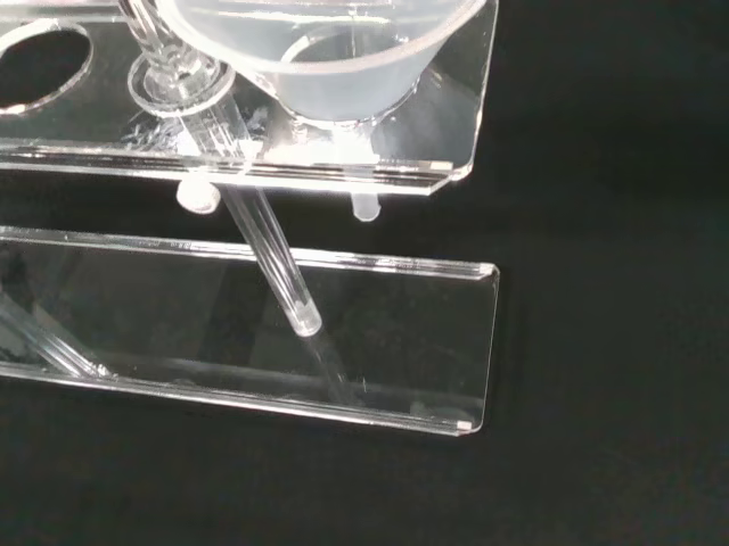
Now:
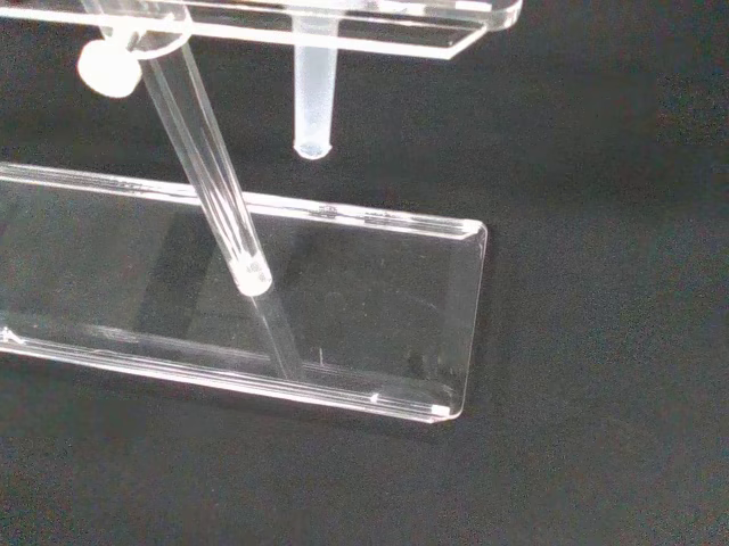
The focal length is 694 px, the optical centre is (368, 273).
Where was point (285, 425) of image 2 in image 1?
[337, 441]
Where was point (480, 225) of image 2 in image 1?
[493, 267]
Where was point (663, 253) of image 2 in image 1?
[652, 284]
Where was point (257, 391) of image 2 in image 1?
[314, 414]
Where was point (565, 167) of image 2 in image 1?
[566, 213]
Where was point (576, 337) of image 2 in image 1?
[577, 359]
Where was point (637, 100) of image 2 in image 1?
[629, 149]
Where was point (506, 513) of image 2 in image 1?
[520, 508]
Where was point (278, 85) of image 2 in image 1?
hidden
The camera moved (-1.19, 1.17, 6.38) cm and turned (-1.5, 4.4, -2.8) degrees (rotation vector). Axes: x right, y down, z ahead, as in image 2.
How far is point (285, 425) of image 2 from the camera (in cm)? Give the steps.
Match in image 1: (337, 441)
Lens distortion: small
Corrected for the turn = (337, 441) rotated by (1.5, -4.4, 2.8) degrees = (276, 420)
Parallax in x = 276 - 285 = -9 px, too small to triangulate
Estimated depth: about 28.0 cm
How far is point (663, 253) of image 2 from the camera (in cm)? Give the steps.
Match in image 1: (652, 284)
Lens distortion: small
Corrected for the turn = (652, 284) rotated by (1.5, -4.4, 2.8) degrees = (591, 278)
Parallax in x = 591 - 663 = -72 px
Pixels from centre = 591 - 368 = 223 px
Depth = (focal length * move right - pixels from centre * move ahead) / parallax = (694 * (-1.19) - 223 * 6.38) / (-72) = (-825.86 - 1422.74) / (-72) = -2248.6 / (-72) = 31.2 cm
